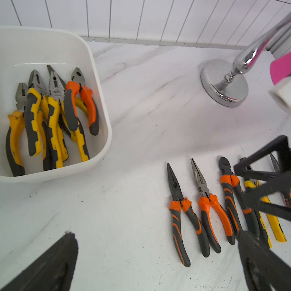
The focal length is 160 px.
Prompt: sideways offset the storage box at pixel (30, 48) vs gripper
Answer in cm. Leave out the unit. Positive means left.
Response: 22.4

Prompt: The storage box at pixel (30, 48) — depth? Answer in cm. Leave out the unit.
Response: 29.9

